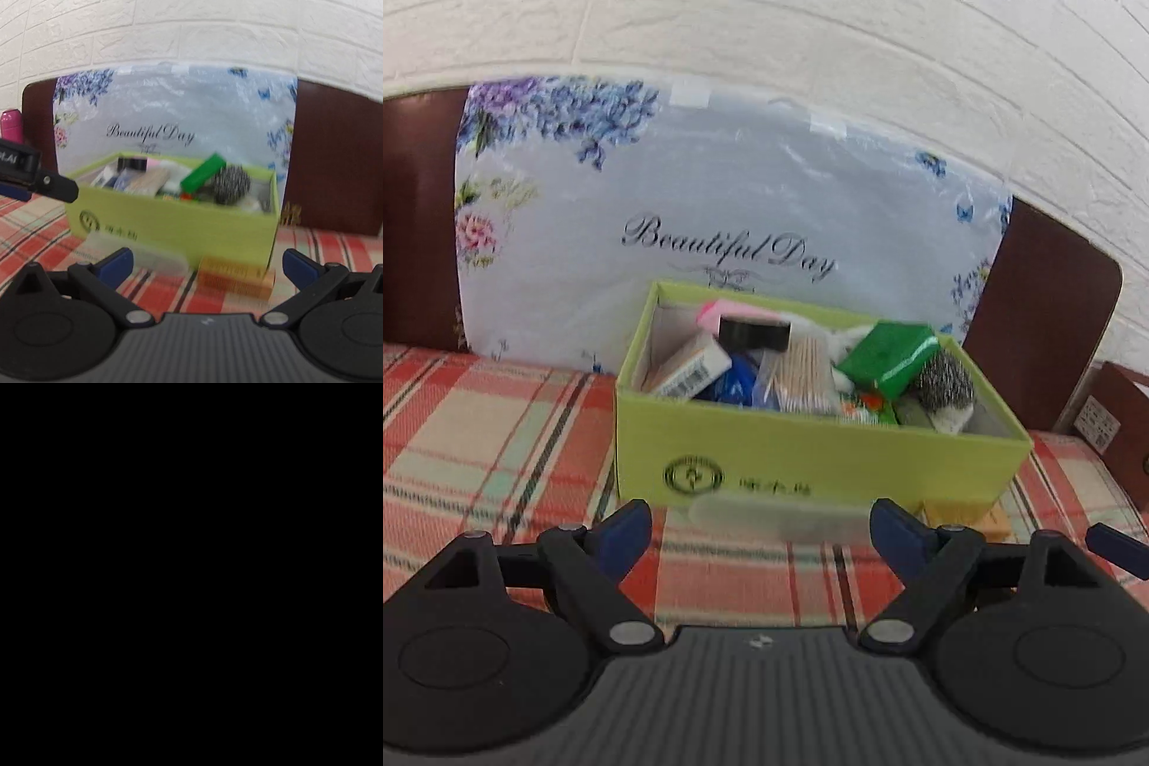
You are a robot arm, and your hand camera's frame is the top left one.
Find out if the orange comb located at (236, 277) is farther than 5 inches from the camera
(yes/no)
yes
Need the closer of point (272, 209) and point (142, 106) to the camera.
point (272, 209)
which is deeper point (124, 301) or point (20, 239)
point (20, 239)
